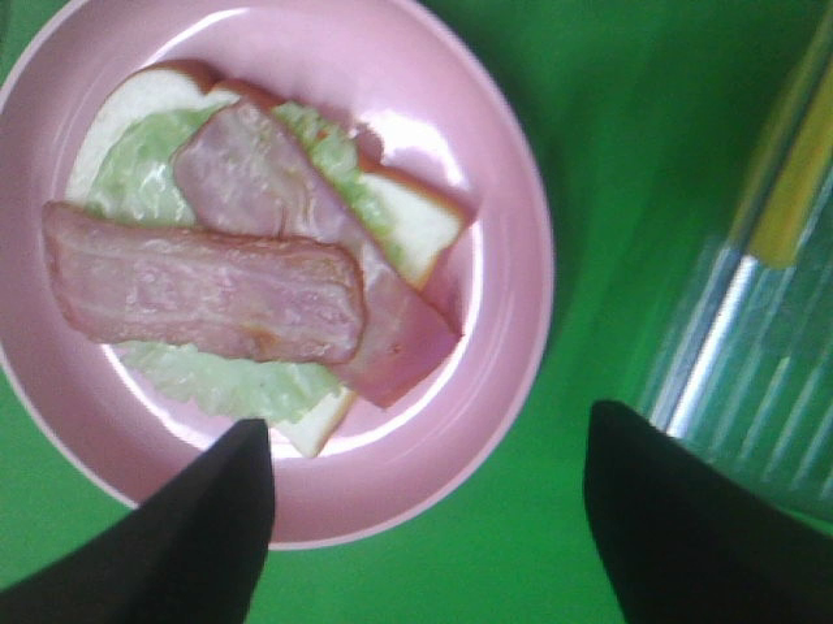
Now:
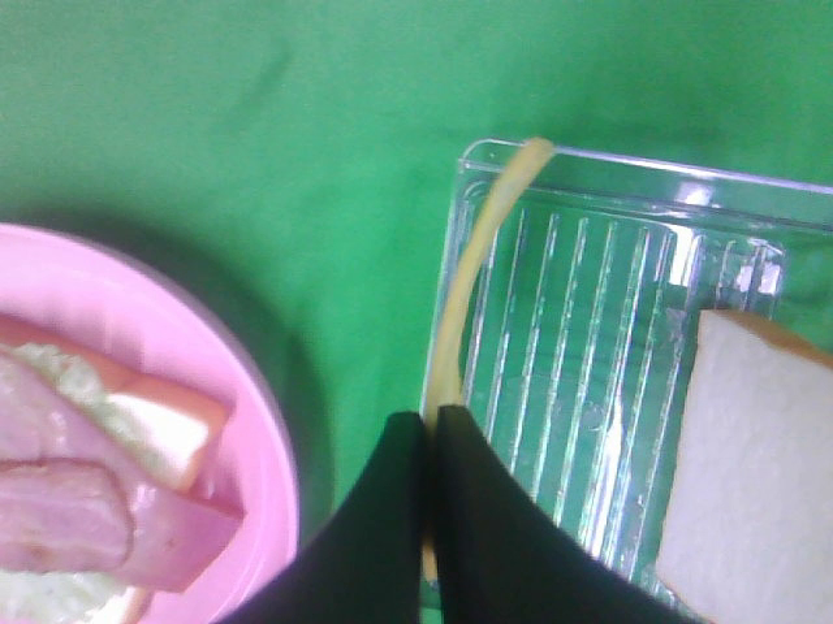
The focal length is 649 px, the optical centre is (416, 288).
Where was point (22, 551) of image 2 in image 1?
[243, 336]
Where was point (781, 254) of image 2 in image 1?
out of view
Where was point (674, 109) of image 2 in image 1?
out of view
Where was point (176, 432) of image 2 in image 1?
[422, 226]
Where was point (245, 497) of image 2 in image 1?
[462, 319]
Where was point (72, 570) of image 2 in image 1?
[294, 360]
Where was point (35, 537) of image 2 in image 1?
[261, 319]
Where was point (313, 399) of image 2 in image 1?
[557, 223]
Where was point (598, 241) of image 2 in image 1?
out of view
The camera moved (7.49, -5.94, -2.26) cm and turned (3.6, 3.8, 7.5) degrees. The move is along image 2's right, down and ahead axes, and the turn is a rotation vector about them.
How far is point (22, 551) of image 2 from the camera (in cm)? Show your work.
In image 1: (243, 336)
Lens distortion: small
With the camera's turn undone = (243, 336) rotated by (-3.6, -3.8, -7.5) degrees = (205, 404)
Disparity in x = 205 - 22 = 183 px
Pixels from centre = 205 - 416 = -211 px
Depth = (focal length * move right - pixels from centre * move ahead) / disparity = (649 * 7.49 - (-211) * (-2.26)) / 183 = (4861.01 - 476.86) / 183 = 4384.15 / 183 = 24.0 cm
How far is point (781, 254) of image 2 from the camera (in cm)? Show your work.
In image 1: out of view, so can't triangulate
Estimated depth ≈ 24.7 cm
